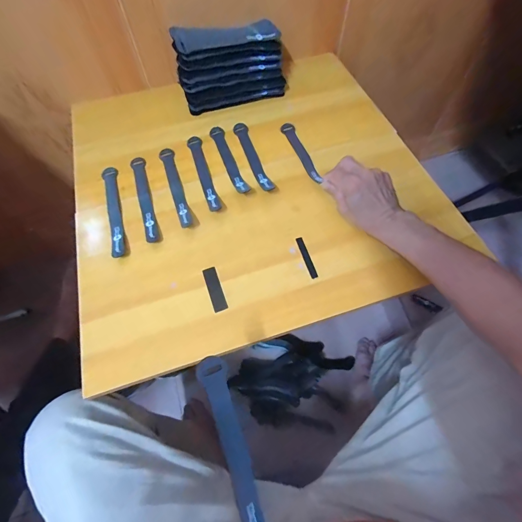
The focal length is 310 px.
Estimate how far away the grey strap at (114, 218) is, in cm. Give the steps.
Opposite edges: (108, 167), (119, 258)
True size ≈ 15.1 cm
Size in the image = √((119 − 108)² + (258 − 167)²) = 92 px
Distance = focal length × true size ÷ size in the image = 310 × 15.1 ÷ 92 = 50.9 cm
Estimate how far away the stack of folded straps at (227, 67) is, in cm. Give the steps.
Opposite edges: (177, 73), (282, 52)
True size ≈ 20.9 cm
Size in the image = √((282 − 177)² + (73 − 52)²) = 107 px
Distance = focal length × true size ÷ size in the image = 310 × 20.9 ÷ 107 = 60.6 cm
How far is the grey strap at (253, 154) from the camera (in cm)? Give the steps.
Opposite edges: (237, 123), (270, 191)
True size ≈ 13.7 cm
Size in the image = √((270 − 237)² + (191 − 123)²) = 76 px
Distance = focal length × true size ÷ size in the image = 310 × 13.7 ÷ 76 = 55.9 cm
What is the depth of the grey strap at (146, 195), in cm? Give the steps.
Opposite edges: (136, 157), (154, 242)
True size ≈ 14.7 cm
Size in the image = √((154 − 136)² + (242 − 157)²) = 87 px
Distance = focal length × true size ÷ size in the image = 310 × 14.7 ÷ 87 = 52.4 cm
